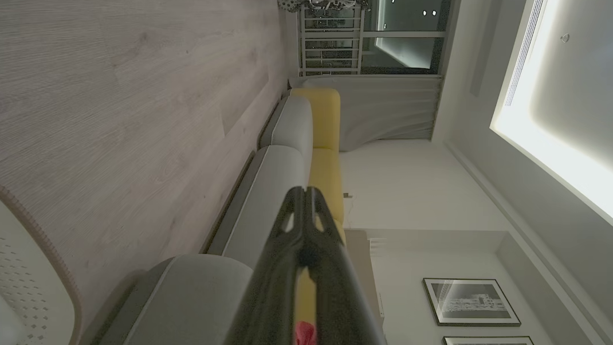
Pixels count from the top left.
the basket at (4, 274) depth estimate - 0.36 metres
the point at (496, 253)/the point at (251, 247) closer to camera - The point at (251, 247)
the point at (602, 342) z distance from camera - 1.72 metres
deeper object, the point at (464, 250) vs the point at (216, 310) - The point at (464, 250)
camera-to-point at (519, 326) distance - 2.08 metres
